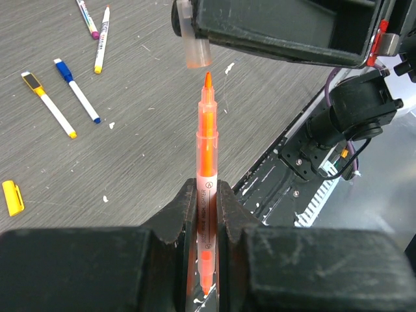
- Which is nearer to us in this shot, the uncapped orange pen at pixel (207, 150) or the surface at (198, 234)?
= uncapped orange pen at pixel (207, 150)
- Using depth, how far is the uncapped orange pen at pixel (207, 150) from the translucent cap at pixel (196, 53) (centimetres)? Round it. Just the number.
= 4
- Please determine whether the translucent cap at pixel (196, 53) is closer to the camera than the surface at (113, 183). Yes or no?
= Yes.
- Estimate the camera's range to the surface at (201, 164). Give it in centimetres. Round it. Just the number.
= 11
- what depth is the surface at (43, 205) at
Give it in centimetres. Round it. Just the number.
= 31
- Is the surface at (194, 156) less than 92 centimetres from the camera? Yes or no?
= Yes.
